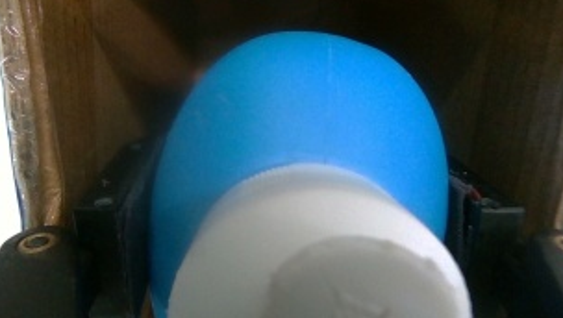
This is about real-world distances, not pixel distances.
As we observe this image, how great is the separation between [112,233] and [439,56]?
86mm

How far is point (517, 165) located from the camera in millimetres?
73

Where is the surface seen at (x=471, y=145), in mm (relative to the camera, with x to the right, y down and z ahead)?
(39, -3, 88)

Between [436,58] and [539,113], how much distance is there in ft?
0.104

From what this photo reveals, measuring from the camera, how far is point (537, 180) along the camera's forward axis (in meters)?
0.069

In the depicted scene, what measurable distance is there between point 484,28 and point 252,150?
0.174 ft

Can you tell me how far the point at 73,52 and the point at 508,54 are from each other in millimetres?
81

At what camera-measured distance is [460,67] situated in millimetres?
93

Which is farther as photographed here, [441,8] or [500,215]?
[441,8]

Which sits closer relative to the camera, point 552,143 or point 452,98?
point 552,143

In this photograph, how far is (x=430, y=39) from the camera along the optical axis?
112 millimetres

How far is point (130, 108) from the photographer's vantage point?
3.69 inches

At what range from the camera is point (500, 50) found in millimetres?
78

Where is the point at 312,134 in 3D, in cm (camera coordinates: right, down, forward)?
(0.5, -0.4, 7.1)

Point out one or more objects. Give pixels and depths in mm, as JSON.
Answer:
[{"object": "white cap", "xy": [321, 276], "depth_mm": 50}]

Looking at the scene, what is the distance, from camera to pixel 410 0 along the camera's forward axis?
140mm

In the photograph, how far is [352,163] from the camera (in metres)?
0.072

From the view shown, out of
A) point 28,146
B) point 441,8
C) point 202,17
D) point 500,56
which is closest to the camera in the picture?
point 28,146
